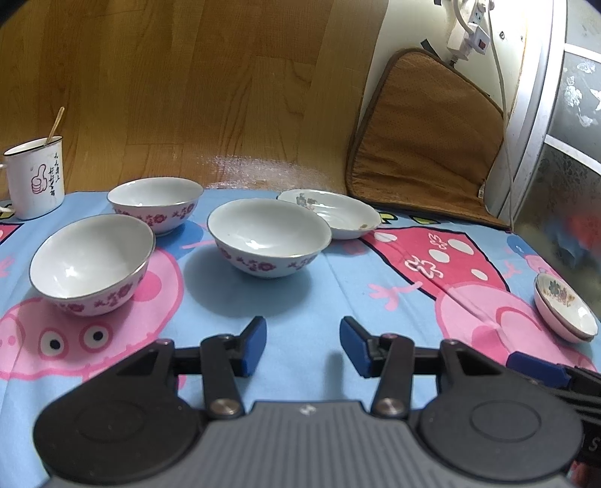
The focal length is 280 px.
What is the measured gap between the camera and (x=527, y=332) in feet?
0.695

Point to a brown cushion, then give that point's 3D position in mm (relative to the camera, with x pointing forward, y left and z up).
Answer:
[424,146], at (455, -215, 206)

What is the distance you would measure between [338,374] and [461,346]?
8.3 centimetres

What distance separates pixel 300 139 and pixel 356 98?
11.5 centimetres

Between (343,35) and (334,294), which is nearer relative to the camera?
(334,294)

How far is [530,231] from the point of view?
0.533m

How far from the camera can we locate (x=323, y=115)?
40.0 centimetres

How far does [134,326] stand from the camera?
145mm

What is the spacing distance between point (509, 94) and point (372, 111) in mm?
415

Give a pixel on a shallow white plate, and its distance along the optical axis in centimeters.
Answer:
[330,212], 34.0 centimeters

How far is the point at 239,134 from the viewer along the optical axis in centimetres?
37.9

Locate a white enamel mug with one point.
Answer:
(35, 178)

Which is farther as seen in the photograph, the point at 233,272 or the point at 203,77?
the point at 203,77

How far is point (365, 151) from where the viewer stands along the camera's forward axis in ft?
1.438

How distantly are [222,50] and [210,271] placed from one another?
315 mm

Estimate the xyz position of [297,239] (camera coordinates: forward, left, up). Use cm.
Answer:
(23.2, 0.8, 1.6)

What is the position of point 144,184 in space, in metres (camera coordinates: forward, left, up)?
(0.245, 0.167, 0.076)

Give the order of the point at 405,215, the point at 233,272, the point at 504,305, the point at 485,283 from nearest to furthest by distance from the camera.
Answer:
the point at 233,272
the point at 504,305
the point at 485,283
the point at 405,215

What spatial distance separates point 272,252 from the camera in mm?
231

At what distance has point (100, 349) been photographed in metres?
0.124

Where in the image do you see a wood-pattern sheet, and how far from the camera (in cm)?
(188, 94), 31.9 cm
